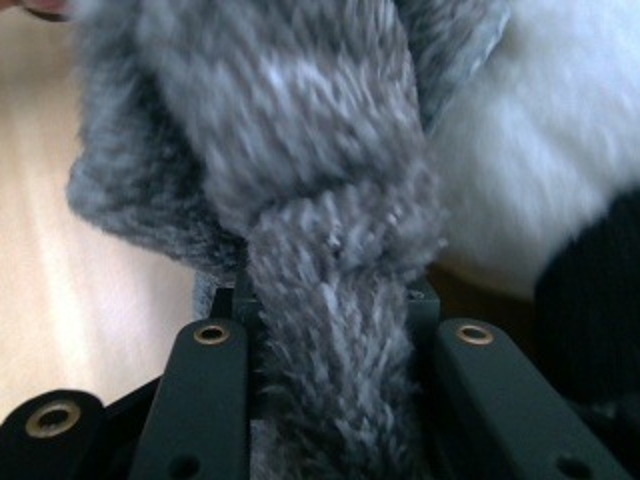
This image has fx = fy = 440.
The camera's distance to the grey scarf near (309, 201) comes out to 7.5 cm.
The distance separating the point at (387, 111) and the point at (259, 73) is roughly 2.2 cm.
Measured in 3D, the distance from the point at (317, 359) to the grey scarf near (309, 201) is 2.6 cm.
From the viewpoint of this photo, the point at (387, 111) is 7.5 cm away.
The estimated distance from the point at (367, 415) to the point at (347, 209) is 3.3 cm.
The distance between the lens and the point at (259, 73) is 7.0 cm.
